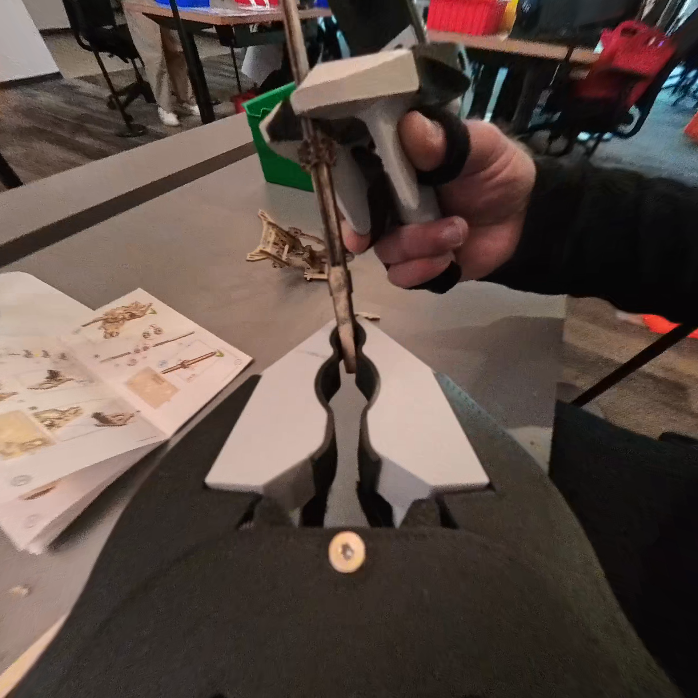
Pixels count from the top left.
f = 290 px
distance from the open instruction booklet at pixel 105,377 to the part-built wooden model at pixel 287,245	204 mm
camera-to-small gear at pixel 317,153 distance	102 mm
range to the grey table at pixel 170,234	383 mm
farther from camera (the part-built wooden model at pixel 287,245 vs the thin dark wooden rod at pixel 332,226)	the part-built wooden model
